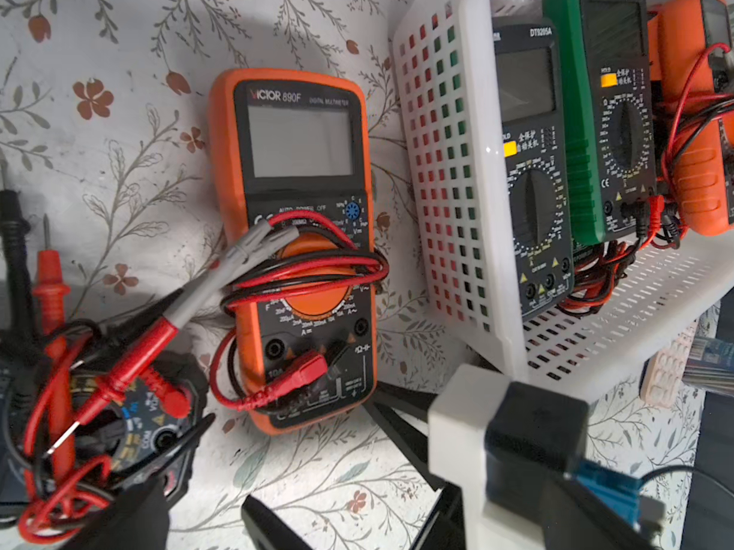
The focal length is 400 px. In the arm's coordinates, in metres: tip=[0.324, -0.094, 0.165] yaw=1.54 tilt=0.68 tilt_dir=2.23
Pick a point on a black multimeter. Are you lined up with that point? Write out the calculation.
Black multimeter: pixel (531, 126)
Spot straight below the gripper: (206, 357)
Offset right in the image ≈ 0.175 m
Offset up in the image ≈ 0.124 m
Image right, in the arm's axes = (cos(yaw), sin(yaw)) = (cos(1.54), sin(1.54)) = (0.031, 1.000)
Image up, in the arm's axes = (-sin(yaw), cos(yaw)) = (-1.000, 0.031)
Move = offset right × image right + offset up × image up = 0.175 × (0.031, 1.000) + 0.124 × (-1.000, 0.031) = (-0.119, 0.179) m
New position = tip + move = (0.324, -0.094) + (-0.119, 0.179) = (0.205, 0.085) m
Length of the move = √((-0.119)² + 0.179²) = 0.215 m
Lined up (within 0.02 m)? 0.215 ≥ 0.02, so no
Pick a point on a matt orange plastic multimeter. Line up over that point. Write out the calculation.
Matt orange plastic multimeter: pixel (287, 118)
Spot straight below the gripper: (206, 357)
Offset right in the image ≈ 0.032 m
Offset up in the image ≈ 0.116 m
Image right, in the arm's axes = (cos(yaw), sin(yaw)) = (cos(1.54), sin(1.54)) = (0.031, 1.000)
Image up, in the arm's axes = (-sin(yaw), cos(yaw)) = (-1.000, 0.031)
Move = offset right × image right + offset up × image up = 0.032 × (0.031, 1.000) + 0.116 × (-1.000, 0.031) = (-0.115, 0.036) m
New position = tip + move = (0.324, -0.094) + (-0.115, 0.036) = (0.209, -0.058) m
Length of the move = √((-0.115)² + 0.036²) = 0.121 m
Lined up to begin with (within 0.02 m)? 0.121 ≥ 0.02, so no
